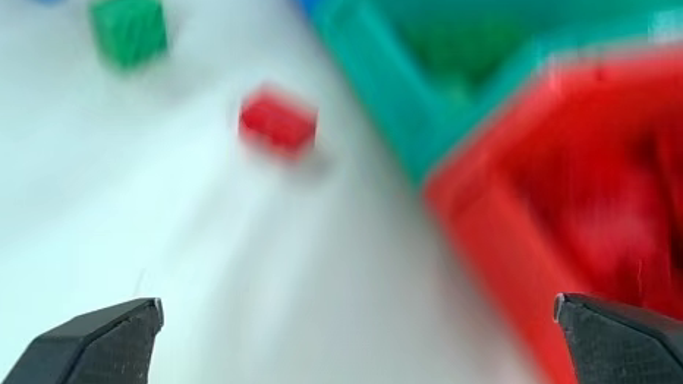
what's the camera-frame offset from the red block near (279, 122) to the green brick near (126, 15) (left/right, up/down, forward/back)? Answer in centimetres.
7.4 cm left, 5.3 cm up, 0.8 cm forward

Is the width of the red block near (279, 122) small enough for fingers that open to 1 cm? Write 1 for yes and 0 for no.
0

